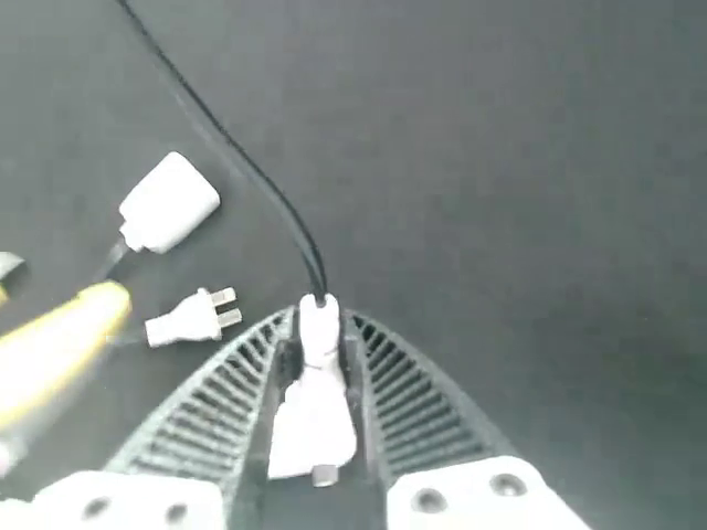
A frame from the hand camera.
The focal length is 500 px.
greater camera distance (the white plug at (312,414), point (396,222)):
point (396,222)
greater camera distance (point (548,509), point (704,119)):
point (704,119)
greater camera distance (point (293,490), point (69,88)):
point (69,88)
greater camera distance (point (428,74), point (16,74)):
point (16,74)
